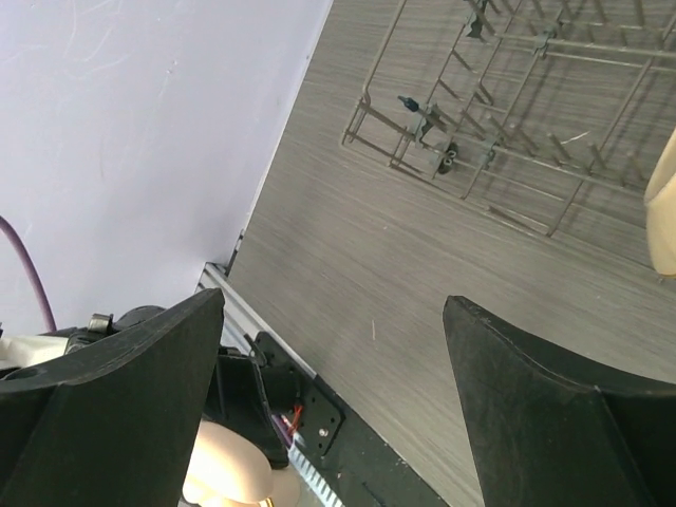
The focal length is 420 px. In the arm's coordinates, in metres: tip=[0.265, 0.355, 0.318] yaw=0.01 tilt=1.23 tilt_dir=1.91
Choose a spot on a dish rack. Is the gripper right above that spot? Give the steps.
Dish rack: pixel (541, 121)
Spot straight below the gripper: (563, 330)
Gap right in the picture ~ 0.005 m, after correcting for the viewing angle (in raw pixels, the point is left of the landing spot)
Gap up in the picture ~ 0.198 m
Picture right, in the arm's axes = (cos(yaw), sin(yaw)) = (cos(0.01), sin(0.01)) = (1.000, 0.010)
Picture up, in the arm's axes = (-sin(yaw), cos(yaw)) = (-0.010, 1.000)
Move = gap right * picture right + gap up * picture up = 0.005 * (1.000, 0.010) + 0.198 * (-0.010, 1.000) = (0.003, 0.198) m
Target = tip + move = (0.265, 0.355) + (0.003, 0.198) = (0.268, 0.553) m
Distance to move = sqrt(0.003**2 + 0.198**2) = 0.198 m
Lined up (within 0.02 m)? 0.198 >= 0.02, so no
